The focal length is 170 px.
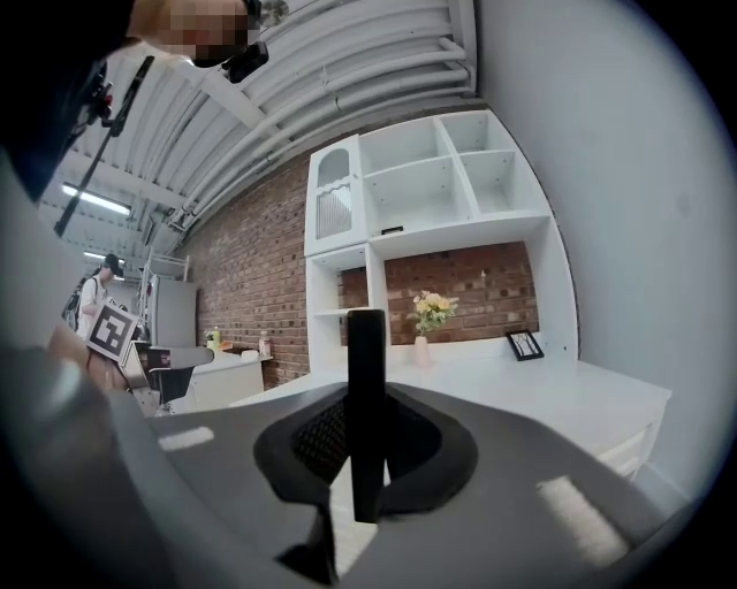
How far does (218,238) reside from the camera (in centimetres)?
165.9

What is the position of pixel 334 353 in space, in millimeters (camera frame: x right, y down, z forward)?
(-163, 288, 801)

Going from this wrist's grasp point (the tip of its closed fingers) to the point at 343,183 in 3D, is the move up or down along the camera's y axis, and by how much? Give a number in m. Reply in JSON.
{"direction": "up", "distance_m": 0.545}

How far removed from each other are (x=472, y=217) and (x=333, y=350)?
2.599 feet

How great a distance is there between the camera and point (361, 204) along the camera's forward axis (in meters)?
0.644

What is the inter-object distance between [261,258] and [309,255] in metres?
0.851

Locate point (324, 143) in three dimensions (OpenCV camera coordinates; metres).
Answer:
(-0.399, -1.365, 1.251)

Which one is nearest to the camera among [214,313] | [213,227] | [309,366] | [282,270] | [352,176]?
[352,176]

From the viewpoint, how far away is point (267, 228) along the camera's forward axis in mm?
1306

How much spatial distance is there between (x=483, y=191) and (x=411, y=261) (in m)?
0.526

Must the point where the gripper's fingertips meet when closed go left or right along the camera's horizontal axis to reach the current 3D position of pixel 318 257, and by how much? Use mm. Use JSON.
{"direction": "left", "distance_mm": 203}

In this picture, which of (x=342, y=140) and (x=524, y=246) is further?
(x=342, y=140)

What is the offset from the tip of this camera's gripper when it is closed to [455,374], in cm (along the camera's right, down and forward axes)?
(29.9, 21.7, 40.9)

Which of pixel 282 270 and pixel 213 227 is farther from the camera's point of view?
pixel 213 227

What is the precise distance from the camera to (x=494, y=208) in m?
0.688

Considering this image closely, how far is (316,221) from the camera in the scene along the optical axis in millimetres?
718

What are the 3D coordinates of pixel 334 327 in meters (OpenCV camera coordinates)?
(-0.167, 0.164, 0.836)

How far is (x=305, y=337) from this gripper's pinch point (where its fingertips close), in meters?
1.050

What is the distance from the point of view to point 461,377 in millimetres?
479

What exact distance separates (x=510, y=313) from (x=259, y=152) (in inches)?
87.30

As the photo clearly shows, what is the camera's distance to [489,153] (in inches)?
19.67

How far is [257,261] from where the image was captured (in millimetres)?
1302

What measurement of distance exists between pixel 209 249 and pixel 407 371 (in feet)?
8.613

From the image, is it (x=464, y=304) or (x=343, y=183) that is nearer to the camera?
(x=343, y=183)

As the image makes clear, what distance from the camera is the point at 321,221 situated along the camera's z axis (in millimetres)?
713

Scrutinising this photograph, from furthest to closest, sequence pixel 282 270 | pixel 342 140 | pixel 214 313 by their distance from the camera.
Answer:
pixel 214 313 → pixel 282 270 → pixel 342 140

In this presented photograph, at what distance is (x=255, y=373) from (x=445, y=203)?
148.4 cm
